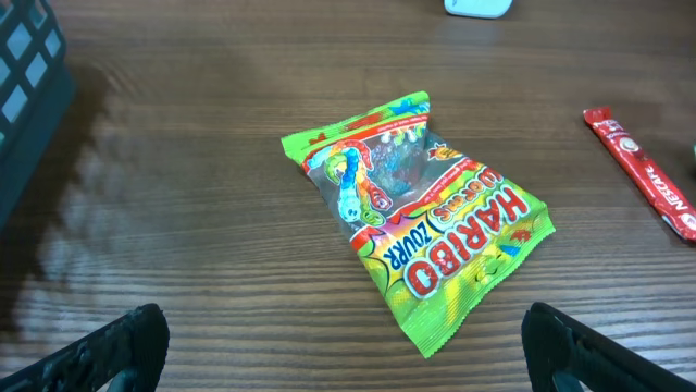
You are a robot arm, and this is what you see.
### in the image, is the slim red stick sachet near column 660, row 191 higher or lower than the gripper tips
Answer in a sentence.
In the image, the slim red stick sachet near column 660, row 191 appears higher than the gripper tips.

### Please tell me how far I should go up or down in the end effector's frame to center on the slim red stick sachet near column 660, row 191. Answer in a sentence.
Go 59 millimeters down.

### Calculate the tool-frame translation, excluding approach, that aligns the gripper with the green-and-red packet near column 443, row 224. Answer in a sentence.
You'd move 65 millimeters right and 51 millimeters down.

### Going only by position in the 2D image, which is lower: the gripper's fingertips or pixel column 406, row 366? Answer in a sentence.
Pixel column 406, row 366 is lower in the 2D image.

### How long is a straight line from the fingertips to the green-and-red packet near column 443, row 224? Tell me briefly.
161 millimeters in a straight line.

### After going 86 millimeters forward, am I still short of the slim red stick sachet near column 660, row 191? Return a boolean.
True

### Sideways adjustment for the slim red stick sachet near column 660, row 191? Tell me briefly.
Close to 276 millimeters right.

